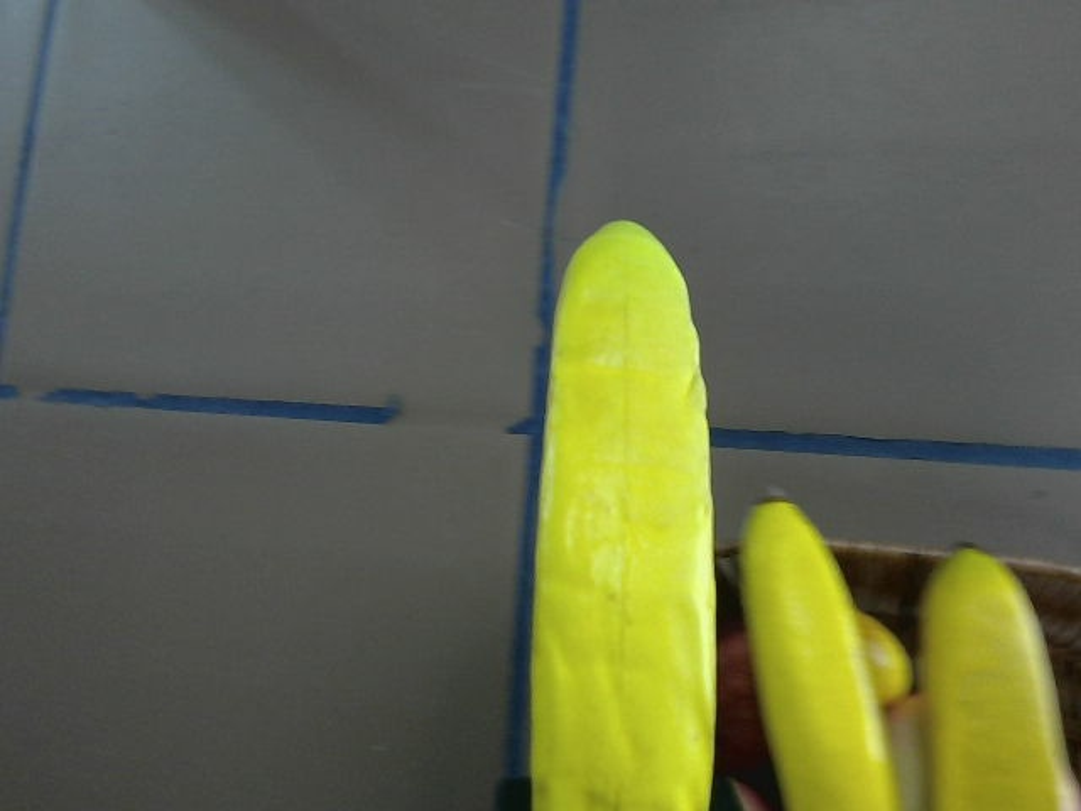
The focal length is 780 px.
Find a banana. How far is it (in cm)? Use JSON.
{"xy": [625, 634], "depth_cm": 11.7}
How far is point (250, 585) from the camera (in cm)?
46.3
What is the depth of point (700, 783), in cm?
11.5
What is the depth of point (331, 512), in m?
0.46
